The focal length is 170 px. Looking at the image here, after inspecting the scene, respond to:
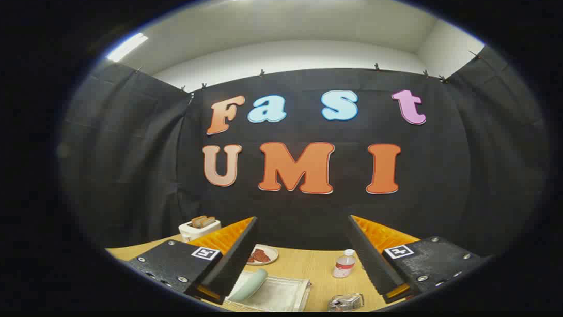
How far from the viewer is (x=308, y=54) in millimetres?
1105

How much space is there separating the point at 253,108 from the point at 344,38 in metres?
1.11

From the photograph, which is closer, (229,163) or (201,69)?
(229,163)

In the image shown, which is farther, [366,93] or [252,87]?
[252,87]

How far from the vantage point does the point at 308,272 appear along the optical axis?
1.656 ft

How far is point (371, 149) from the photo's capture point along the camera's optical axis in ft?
2.30

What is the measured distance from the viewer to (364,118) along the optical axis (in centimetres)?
72.5

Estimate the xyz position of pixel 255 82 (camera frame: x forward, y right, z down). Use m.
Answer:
(0.944, -0.172, -0.536)

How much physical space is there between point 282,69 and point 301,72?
363 mm

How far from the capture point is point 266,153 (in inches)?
33.66

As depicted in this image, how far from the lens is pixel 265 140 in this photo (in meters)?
0.87

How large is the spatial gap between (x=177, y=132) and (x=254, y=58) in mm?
938

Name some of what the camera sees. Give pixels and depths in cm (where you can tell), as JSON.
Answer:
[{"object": "table", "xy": [319, 273], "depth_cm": 49.5}, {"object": "rack", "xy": [283, 295]}, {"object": "pale green plate", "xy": [249, 284]}]

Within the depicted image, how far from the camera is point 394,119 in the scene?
2.220 feet

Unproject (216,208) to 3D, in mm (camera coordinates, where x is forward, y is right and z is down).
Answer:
(928, -396, 341)

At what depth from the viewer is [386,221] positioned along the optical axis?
635 millimetres

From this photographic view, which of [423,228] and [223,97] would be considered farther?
[223,97]

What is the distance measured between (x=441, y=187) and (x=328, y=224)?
63.8 centimetres
